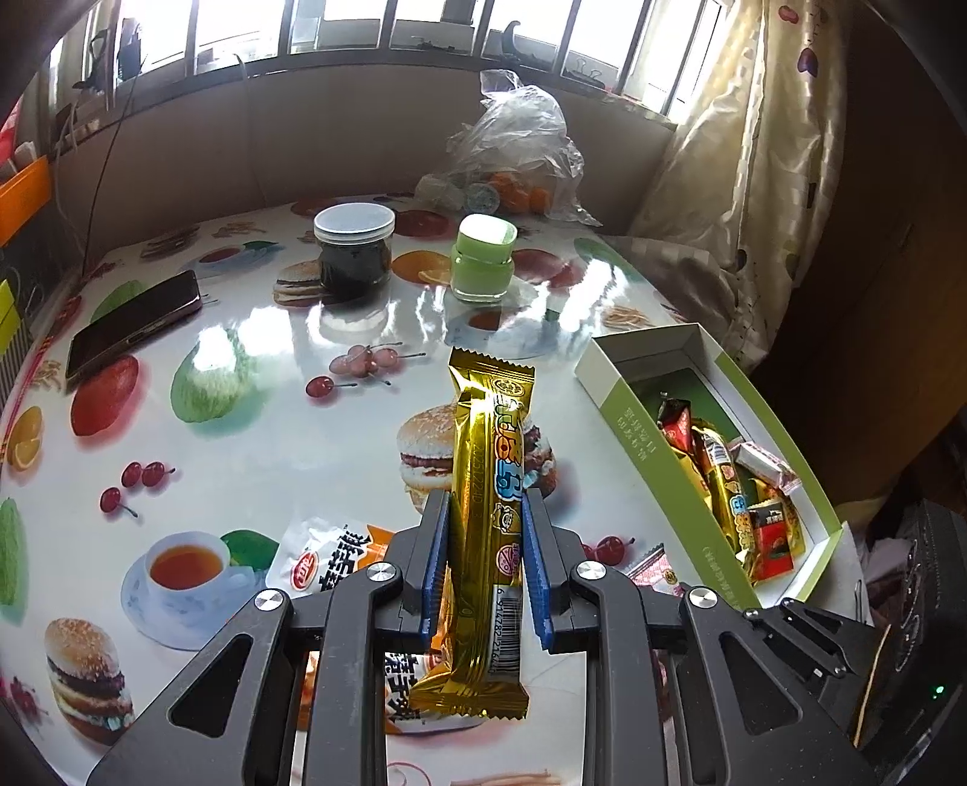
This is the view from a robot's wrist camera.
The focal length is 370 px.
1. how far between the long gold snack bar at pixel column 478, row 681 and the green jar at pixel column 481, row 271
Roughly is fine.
~278 mm
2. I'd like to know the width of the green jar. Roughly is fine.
~50 mm
